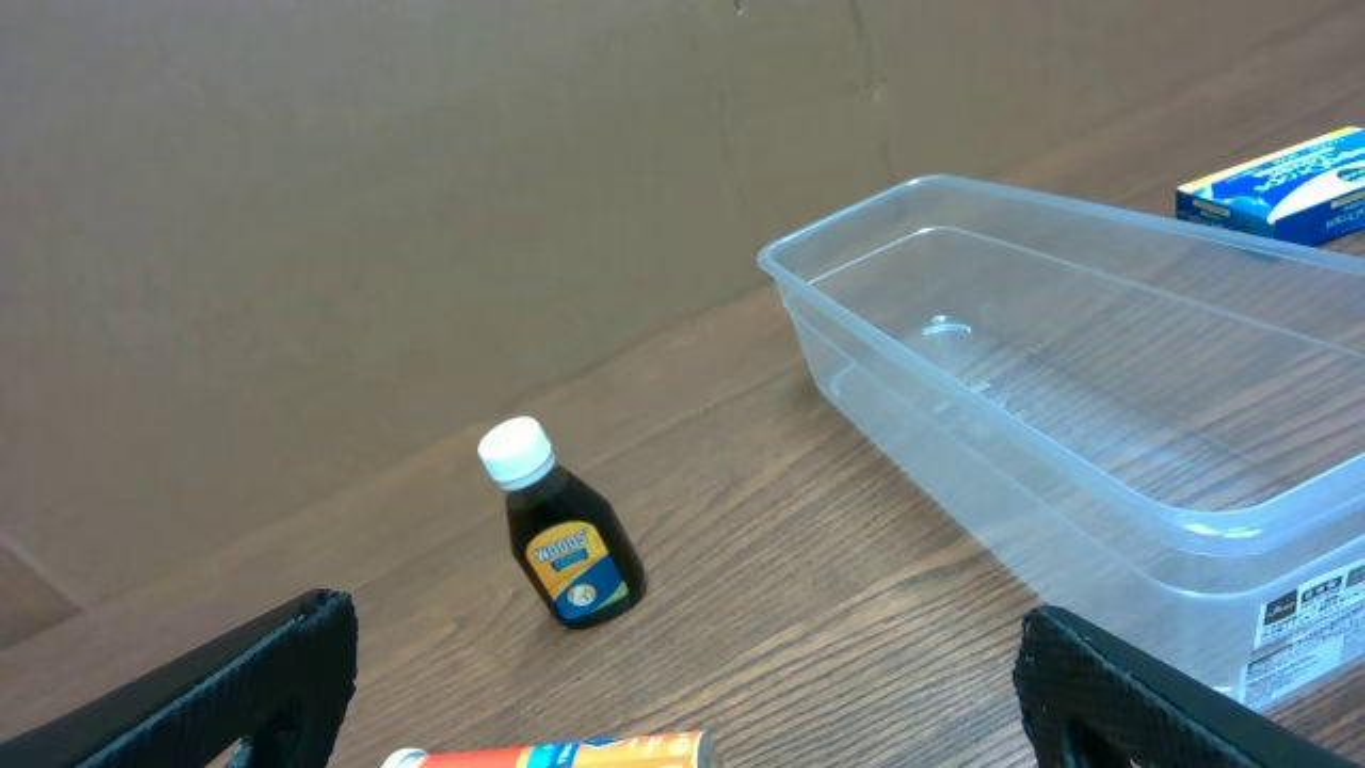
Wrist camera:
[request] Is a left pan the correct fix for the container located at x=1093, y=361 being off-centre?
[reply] no
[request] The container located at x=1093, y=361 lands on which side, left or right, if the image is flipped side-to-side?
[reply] left
